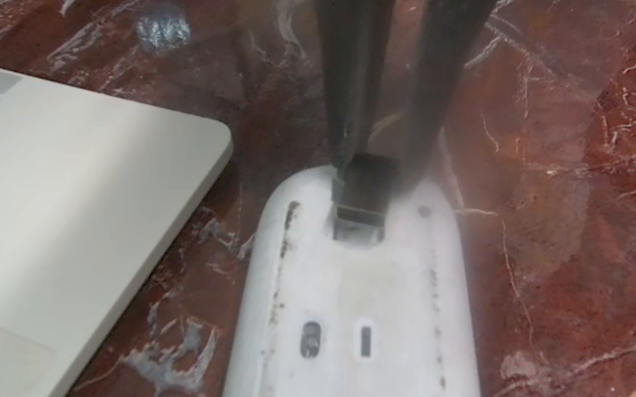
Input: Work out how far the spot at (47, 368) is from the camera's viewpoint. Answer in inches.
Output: approximately 5.1 inches
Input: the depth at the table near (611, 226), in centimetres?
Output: approximately 15.6 centimetres
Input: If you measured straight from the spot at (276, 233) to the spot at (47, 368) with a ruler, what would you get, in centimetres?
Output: approximately 6.2 centimetres
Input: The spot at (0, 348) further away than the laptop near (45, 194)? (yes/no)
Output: no
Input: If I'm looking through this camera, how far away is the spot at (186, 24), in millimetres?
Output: approximately 246 millimetres
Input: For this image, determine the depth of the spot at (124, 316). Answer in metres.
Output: approximately 0.147 metres
